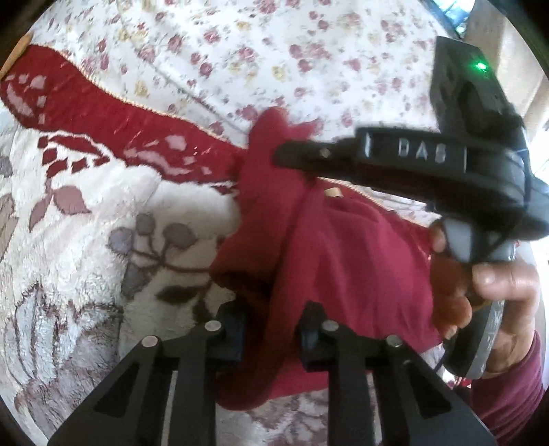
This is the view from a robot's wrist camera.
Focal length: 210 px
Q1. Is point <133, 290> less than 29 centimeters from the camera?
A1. Yes

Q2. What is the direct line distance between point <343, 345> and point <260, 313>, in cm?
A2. Best guess: 4.7 centimeters.

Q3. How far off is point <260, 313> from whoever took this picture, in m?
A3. Its depth is about 0.100 meters.

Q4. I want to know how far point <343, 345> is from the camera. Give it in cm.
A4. It's 6.5 centimeters away.

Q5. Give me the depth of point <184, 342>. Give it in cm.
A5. Looks like 6.8 centimeters.

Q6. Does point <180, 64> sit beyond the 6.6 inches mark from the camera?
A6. Yes

